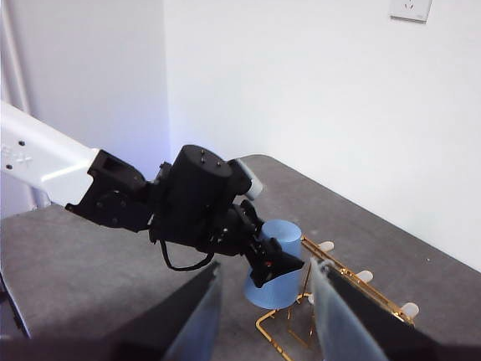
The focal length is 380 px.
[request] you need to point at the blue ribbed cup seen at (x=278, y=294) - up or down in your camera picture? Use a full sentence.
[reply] To line up on the blue ribbed cup seen at (x=278, y=294), the camera view shows the gripper should go down.
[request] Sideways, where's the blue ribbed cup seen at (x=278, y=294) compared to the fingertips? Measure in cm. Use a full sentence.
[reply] The arm's lateral step to align the jaws with the blue ribbed cup seen at (x=278, y=294) is 0.5 cm right.
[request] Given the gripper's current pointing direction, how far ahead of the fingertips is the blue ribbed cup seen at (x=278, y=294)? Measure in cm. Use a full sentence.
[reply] Counting only the direction the gripper points, the blue ribbed cup seen at (x=278, y=294) is ahead of the jaw tips by 33.2 cm.
